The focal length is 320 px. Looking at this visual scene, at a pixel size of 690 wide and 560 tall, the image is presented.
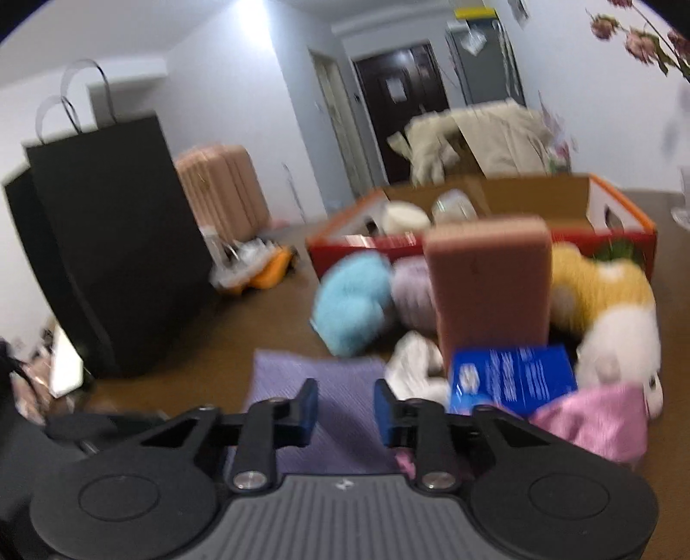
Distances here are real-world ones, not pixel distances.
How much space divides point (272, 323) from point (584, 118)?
1704 mm

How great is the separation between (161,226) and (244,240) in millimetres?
247

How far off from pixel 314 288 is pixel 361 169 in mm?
3979

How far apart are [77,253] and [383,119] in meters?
4.78

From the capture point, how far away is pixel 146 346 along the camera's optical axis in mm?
357

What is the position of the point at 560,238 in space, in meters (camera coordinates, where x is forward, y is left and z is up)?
(0.197, -0.159, 0.053)

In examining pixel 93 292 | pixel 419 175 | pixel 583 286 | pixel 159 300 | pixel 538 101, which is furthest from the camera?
pixel 538 101

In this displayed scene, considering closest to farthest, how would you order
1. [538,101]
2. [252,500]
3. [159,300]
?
[252,500] → [159,300] → [538,101]

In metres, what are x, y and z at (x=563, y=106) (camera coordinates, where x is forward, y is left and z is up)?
(1.257, -1.261, 1.188)

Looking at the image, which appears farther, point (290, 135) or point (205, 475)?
point (290, 135)

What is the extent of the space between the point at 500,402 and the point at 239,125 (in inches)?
127.13

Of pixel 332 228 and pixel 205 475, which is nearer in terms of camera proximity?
pixel 205 475

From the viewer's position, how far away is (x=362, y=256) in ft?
0.92

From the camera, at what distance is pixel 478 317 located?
0.585 feet

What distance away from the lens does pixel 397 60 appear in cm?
349.2

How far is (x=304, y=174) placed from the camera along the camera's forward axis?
272.8cm

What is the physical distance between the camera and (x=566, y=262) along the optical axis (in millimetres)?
178

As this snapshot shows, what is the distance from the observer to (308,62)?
2641 millimetres

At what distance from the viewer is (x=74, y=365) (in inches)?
13.50

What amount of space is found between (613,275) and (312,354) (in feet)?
0.82

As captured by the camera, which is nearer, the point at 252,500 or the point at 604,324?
the point at 252,500

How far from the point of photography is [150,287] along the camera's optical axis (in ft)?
1.24

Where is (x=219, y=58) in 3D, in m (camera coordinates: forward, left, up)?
(2.197, 1.235, 2.428)
